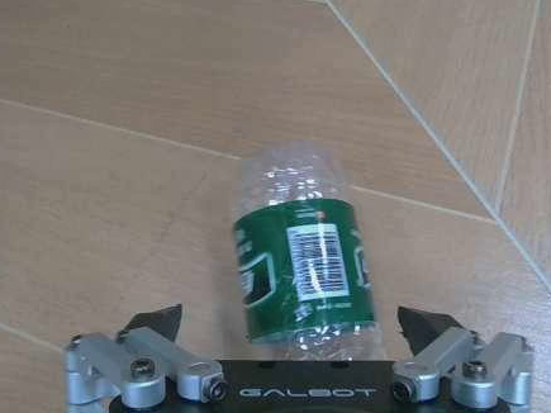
[request] How far back from the lens is the spot at pixel (14, 42)?
[reply] Depth: 14.3in.
[request] How far is the spot at pixel (362, 104) from where the picture was taken?
[reply] 12.2in or so.
[request] How far away does the spot at pixel (390, 107) sit from the point where this was shot?
[reply] I'd estimate 12.0in.
[request] Compute the depth of the spot at pixel (215, 120) in camera coordinates.
[reply] Its depth is about 12.4in.
[request] Could you tell me how far apart the spot at pixel (517, 32) and the spot at pixel (412, 9) really are?
[reply] Around 2.7in, point to point.
